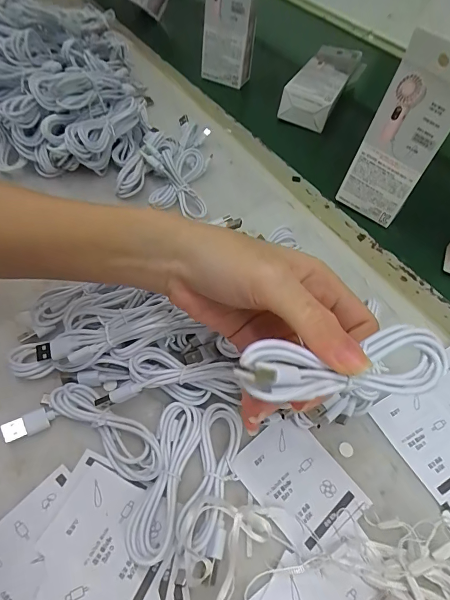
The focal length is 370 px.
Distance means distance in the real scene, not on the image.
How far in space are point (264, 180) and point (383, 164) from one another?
0.423 ft

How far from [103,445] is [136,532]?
5.9 cm

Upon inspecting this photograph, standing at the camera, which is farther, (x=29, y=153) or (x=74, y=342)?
(x=29, y=153)

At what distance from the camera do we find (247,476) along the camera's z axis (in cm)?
23.9

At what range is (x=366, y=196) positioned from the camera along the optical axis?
1.314 ft

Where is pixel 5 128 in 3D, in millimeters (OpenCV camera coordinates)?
(-228, -178, 382)

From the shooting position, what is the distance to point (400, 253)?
0.390 metres

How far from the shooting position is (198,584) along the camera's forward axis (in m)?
0.205

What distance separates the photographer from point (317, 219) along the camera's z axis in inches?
15.80

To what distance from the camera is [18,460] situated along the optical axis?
23.8cm

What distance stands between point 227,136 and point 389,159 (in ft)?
0.677

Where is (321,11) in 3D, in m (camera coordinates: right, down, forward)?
(0.209, -0.623, 0.792)

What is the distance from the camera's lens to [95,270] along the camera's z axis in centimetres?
21.3

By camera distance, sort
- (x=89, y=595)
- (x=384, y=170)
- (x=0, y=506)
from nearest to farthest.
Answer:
1. (x=89, y=595)
2. (x=0, y=506)
3. (x=384, y=170)

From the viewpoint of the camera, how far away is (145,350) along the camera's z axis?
26.1 cm

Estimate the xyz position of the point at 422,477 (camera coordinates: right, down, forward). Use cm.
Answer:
(13.3, 11.9, 24.7)

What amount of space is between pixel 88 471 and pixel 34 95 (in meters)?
0.346

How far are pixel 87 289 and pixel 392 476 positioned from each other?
260 millimetres

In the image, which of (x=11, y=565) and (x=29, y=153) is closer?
(x=11, y=565)

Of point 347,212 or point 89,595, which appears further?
point 347,212

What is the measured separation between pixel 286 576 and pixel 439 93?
0.368 metres

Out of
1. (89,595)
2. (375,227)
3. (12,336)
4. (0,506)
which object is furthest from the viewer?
(375,227)

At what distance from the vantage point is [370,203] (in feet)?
1.314
